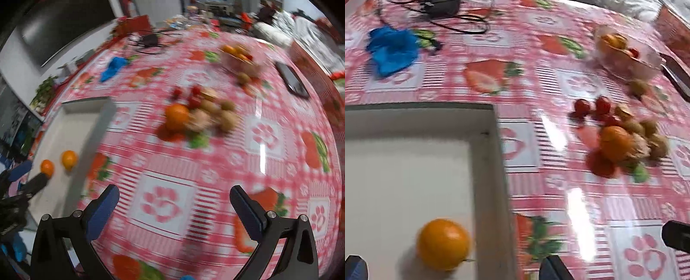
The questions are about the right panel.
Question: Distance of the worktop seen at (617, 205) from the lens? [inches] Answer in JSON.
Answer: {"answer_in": 9.6}

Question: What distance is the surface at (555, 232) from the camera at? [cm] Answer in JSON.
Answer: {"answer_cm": 21.4}

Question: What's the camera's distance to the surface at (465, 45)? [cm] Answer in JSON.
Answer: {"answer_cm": 41.1}

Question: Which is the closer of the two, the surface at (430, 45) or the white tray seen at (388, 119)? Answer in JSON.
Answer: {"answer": "white tray seen at (388, 119)"}

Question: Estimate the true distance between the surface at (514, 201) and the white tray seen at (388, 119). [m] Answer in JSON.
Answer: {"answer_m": 0.142}

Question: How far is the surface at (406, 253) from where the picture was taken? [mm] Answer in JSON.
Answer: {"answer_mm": 174}

